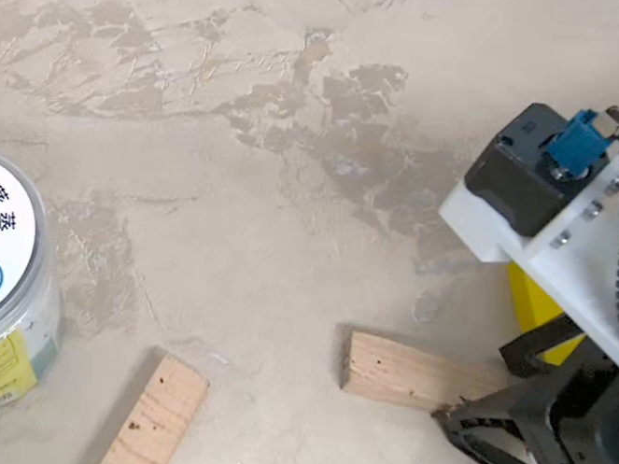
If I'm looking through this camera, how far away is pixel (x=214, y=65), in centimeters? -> 41 centimeters
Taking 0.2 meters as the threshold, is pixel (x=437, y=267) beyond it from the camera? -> yes
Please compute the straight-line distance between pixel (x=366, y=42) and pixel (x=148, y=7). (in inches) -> 6 inches
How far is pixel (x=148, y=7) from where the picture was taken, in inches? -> 17 inches
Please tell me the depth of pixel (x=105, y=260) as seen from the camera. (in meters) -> 0.32 meters
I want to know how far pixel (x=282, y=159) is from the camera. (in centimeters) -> 38 centimeters
